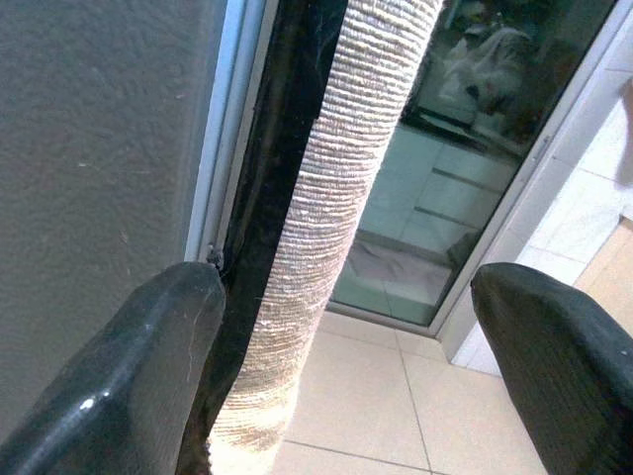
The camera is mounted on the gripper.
### distance from camera to the pale woven cloth-covered side panel near x=347, y=179, in inches? Number only.
3.3

### Which sits in front relative to the camera, the point at x=147, y=451 or the point at x=531, y=137?
point at x=147, y=451

### Is the point at x=558, y=325 further back in the scene than the point at x=491, y=41? Answer yes or no.
No.

### What's the distance from my viewpoint to the point at x=498, y=43, in inches? Number only.
40.1

### please estimate depth for the point at x=260, y=409
Report lengths in inches. Number only.
4.5

